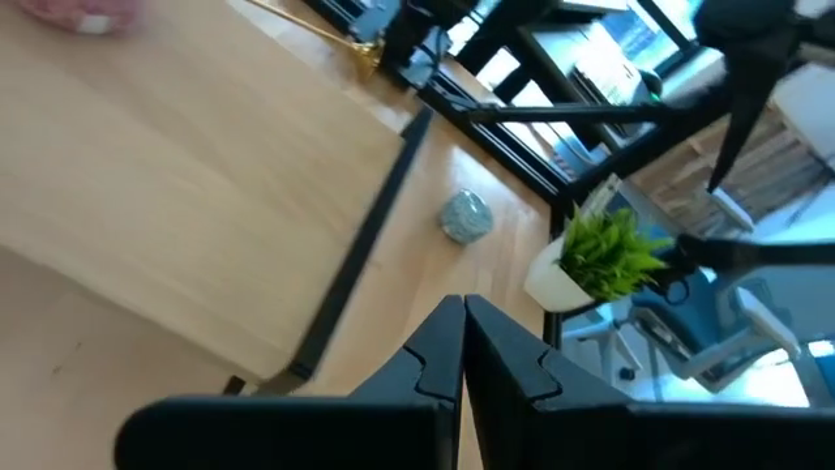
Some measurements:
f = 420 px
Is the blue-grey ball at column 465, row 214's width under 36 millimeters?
No.
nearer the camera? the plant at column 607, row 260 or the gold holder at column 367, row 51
The plant.
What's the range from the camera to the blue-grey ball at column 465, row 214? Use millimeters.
495 millimeters.
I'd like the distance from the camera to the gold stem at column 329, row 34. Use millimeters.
562 millimeters.
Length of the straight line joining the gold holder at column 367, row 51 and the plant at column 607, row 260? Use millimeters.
393 millimeters.
